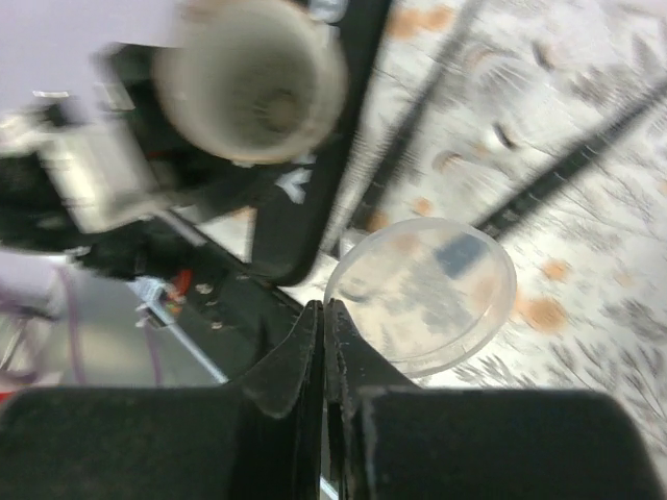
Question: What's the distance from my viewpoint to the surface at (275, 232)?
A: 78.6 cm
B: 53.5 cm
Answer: B

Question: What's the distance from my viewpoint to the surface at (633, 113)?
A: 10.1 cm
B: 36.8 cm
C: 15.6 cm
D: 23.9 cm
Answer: B

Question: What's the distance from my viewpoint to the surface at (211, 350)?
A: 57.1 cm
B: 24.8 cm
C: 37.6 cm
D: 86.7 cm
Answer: A

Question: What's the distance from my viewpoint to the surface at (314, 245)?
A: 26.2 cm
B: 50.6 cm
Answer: B

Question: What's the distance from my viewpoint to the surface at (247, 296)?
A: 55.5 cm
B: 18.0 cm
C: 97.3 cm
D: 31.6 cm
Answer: A

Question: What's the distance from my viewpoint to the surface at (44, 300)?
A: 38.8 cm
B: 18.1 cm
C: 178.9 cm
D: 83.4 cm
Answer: D

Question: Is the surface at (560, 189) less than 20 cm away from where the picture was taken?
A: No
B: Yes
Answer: A

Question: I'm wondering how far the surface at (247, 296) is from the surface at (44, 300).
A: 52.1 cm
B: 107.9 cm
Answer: A

